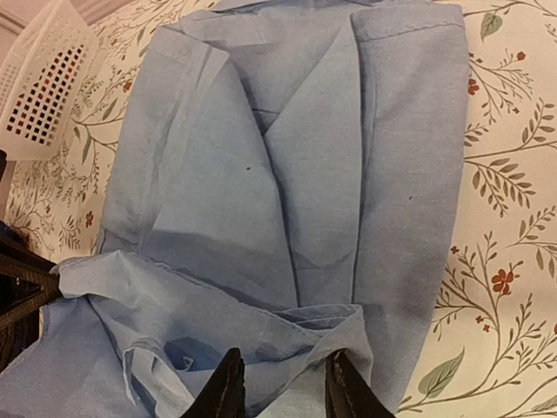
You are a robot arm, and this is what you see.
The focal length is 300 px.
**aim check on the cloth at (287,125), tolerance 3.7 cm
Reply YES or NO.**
NO

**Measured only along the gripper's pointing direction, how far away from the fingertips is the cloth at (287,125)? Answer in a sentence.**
In the pointing direction, the distance still to close between the jaws and the cloth at (287,125) is 10.8 cm.

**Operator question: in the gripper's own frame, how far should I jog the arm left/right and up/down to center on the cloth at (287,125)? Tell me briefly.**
Shift 0.3 cm right and 5.9 cm up.

